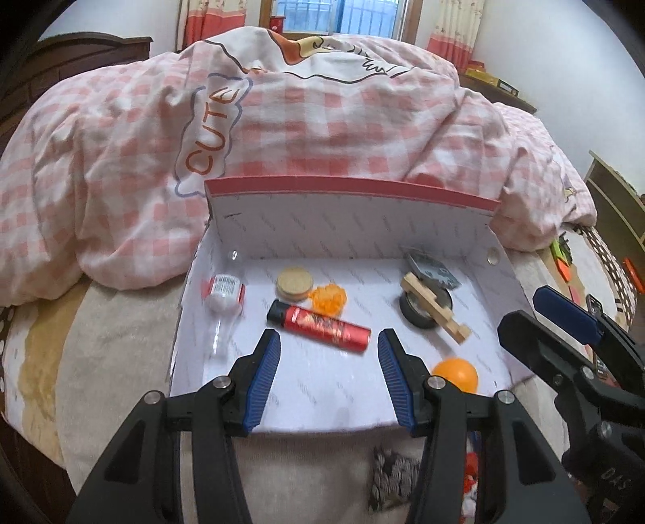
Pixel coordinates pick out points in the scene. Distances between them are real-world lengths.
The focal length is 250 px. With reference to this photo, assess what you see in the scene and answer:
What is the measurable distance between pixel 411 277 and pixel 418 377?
133 millimetres

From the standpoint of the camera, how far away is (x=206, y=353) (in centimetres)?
16.7

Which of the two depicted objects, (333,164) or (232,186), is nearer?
(232,186)

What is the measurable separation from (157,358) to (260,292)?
0.367 feet

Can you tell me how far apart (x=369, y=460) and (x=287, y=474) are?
0.058m

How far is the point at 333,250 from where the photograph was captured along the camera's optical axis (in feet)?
0.795

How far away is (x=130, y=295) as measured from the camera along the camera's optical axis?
18.9cm

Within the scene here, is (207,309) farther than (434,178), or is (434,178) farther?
(434,178)

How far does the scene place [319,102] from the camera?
182 mm

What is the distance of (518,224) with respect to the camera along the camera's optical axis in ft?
0.837

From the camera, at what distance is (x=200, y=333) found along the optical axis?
16.3 centimetres

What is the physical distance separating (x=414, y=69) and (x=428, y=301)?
0.252 meters

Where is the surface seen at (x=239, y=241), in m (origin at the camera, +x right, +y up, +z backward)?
(-0.082, 0.027, -0.218)

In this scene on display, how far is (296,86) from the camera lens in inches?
6.82

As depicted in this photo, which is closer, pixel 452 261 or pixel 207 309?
pixel 207 309

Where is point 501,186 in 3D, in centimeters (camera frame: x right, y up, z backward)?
(20.4, 9.9, -22.5)

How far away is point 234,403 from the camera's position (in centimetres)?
7.0
